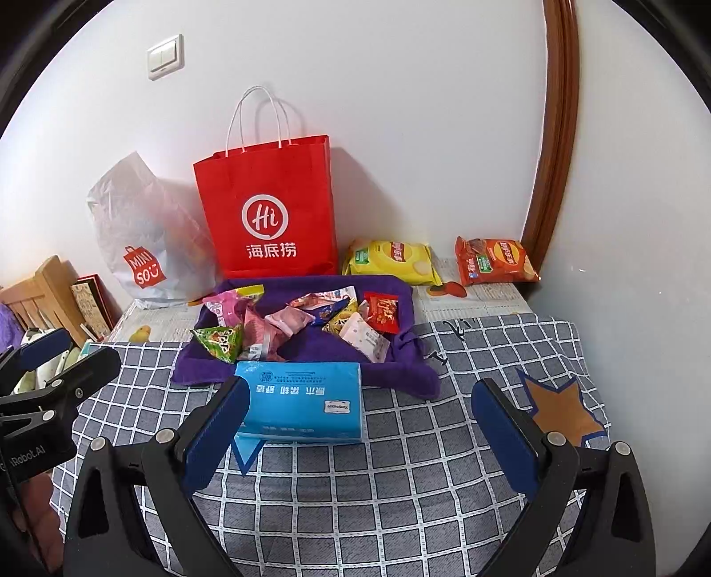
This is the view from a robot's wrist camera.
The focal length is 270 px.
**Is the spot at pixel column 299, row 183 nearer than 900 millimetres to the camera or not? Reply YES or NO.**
YES

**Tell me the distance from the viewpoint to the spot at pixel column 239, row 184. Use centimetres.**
37.9 centimetres

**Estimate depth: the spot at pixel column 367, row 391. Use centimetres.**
34.4 centimetres

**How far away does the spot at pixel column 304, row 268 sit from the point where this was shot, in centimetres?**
48.4 centimetres

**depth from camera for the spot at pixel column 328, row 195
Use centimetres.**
39.9 centimetres

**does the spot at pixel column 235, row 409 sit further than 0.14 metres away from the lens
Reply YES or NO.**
NO

